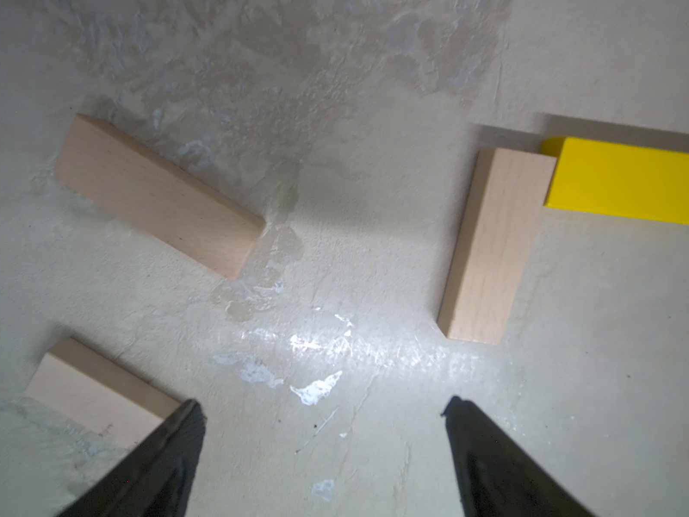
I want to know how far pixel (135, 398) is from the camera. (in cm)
It's about 15.4 cm away.
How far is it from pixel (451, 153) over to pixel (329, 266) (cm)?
Best guess: 8.0 cm.
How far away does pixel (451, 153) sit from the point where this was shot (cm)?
I'd estimate 14.1 cm.
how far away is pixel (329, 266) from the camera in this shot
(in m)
Its depth is about 0.153 m.
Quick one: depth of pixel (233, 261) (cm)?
13.5 cm, roughly.
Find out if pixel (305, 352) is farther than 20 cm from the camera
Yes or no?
No.
